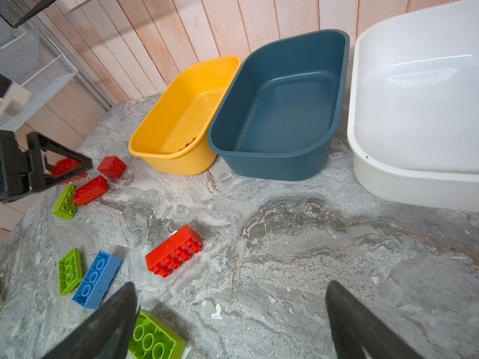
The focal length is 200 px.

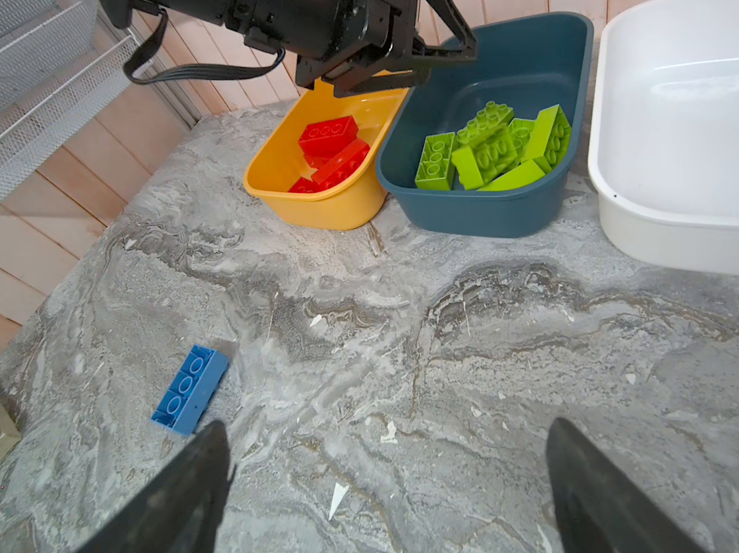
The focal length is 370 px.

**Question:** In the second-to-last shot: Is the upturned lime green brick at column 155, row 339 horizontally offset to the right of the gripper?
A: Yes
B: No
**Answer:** B

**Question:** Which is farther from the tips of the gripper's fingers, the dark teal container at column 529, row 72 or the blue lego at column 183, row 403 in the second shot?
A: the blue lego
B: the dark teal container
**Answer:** B

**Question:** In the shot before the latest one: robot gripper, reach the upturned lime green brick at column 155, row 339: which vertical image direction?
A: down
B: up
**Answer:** A

